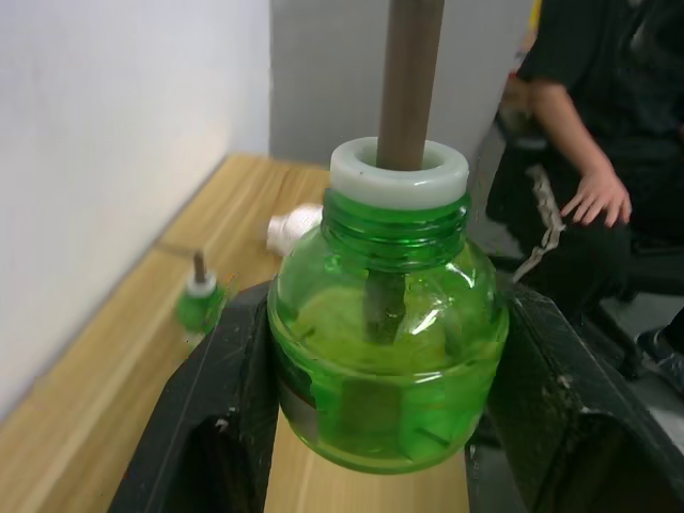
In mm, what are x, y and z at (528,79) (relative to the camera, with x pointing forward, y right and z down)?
(863, 379, -344)

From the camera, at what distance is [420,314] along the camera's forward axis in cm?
6.7

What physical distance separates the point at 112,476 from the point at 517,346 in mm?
245

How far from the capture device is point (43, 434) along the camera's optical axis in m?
0.24

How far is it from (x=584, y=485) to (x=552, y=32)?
971 millimetres

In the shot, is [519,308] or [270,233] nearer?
[519,308]

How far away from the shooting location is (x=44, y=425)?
0.812 ft

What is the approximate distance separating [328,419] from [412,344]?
2.0 cm

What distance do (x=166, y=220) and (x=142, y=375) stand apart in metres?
0.19

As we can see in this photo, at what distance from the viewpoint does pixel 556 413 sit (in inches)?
2.42

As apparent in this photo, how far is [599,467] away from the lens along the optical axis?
0.192ft

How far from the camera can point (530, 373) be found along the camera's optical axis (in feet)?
0.22

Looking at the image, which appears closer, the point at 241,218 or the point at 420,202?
the point at 420,202

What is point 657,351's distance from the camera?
3.589ft

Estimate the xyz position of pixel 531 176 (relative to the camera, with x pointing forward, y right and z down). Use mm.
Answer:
(900, 401, -153)

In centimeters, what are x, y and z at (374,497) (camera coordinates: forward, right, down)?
(23.6, 1.8, 13.9)

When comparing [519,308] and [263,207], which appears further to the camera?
[263,207]

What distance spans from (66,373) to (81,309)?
6.3 centimetres

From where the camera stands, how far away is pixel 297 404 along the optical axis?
7.5 cm

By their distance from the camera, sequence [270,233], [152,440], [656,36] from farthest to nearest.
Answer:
[656,36] > [270,233] > [152,440]

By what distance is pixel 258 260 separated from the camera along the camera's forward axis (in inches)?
15.34

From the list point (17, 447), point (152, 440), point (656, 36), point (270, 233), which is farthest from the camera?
point (656, 36)

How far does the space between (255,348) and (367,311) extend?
1.9cm
